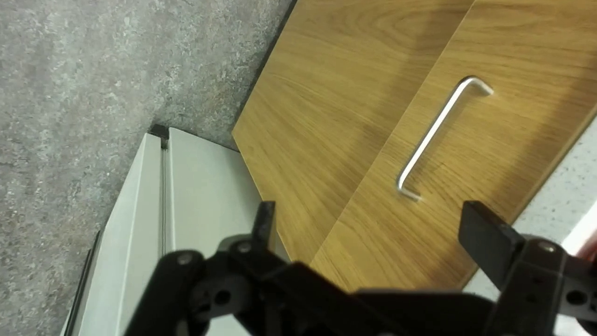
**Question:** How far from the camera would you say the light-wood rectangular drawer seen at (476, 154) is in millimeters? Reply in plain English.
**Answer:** It's roughly 267 mm from the lens.

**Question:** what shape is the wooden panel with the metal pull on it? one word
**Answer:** rectangular

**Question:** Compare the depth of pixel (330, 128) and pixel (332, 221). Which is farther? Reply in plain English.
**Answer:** Pixel (330, 128) is more distant.

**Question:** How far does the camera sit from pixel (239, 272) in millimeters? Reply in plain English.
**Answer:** 108 mm or so.

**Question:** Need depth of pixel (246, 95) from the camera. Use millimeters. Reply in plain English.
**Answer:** The camera is 1003 mm from pixel (246, 95).

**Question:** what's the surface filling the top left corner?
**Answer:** mottled grey floor

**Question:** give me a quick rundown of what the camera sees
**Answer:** Tilted view of light-wood cabinet fronts, one with a silver bar handle, above a mottled grey floor. There's a white panelled unit at the lower left and a pale speckled surface along the right edge. Black gripper fingers show at the bottom.

